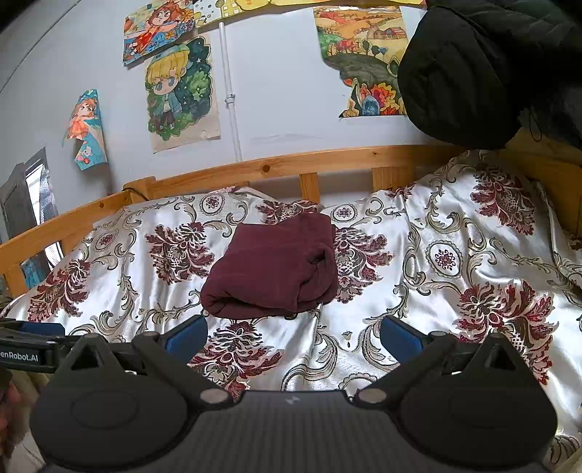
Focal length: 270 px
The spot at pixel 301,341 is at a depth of 34 cm.
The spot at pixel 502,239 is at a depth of 37 cm.
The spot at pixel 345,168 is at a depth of 67 cm.
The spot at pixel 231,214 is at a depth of 67 cm.
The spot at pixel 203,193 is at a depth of 70 cm.
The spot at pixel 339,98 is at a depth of 66 cm.
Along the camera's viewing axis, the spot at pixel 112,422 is 4 cm out.
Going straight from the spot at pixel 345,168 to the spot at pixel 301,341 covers 49 cm.
